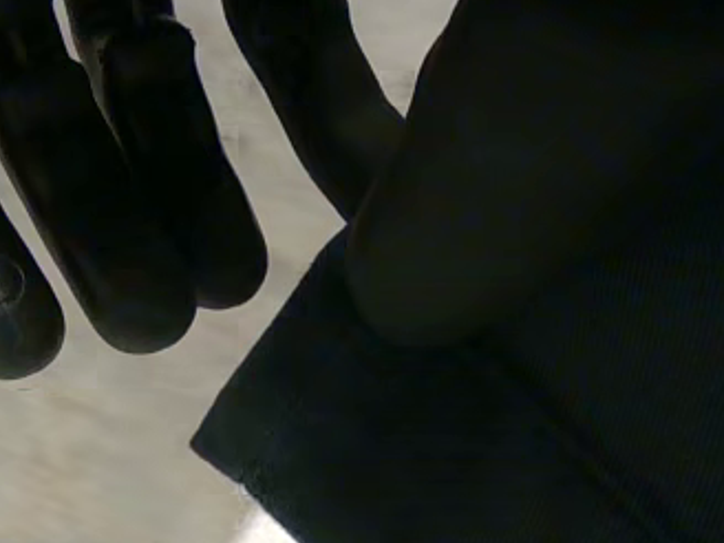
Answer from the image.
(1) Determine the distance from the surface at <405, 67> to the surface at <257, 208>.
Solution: 15.6 centimetres.
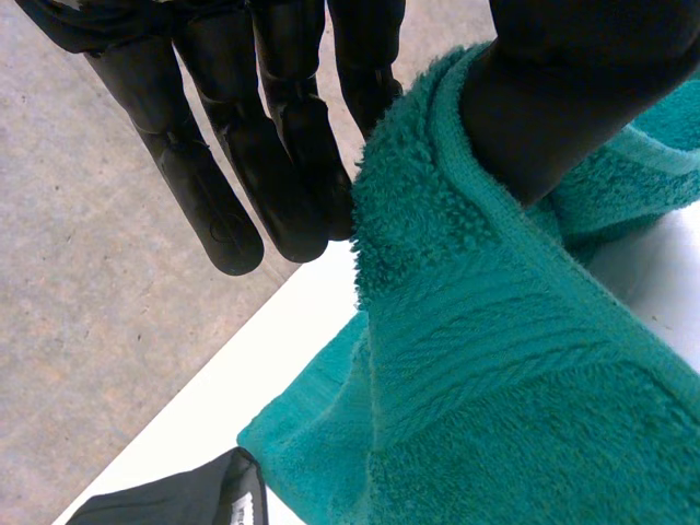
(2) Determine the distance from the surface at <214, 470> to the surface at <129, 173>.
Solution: 46.3 centimetres.
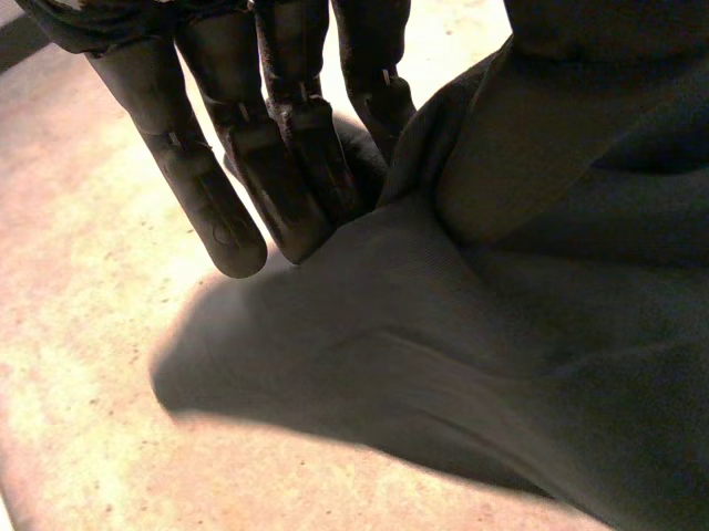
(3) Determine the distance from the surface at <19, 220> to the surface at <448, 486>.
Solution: 86.3 centimetres.
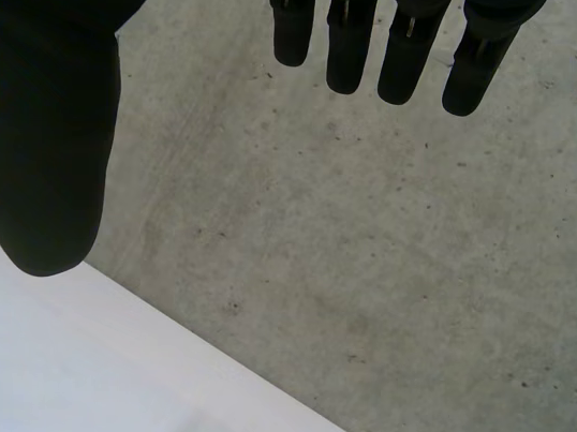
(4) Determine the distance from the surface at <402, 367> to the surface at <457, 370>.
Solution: 8.0 centimetres.
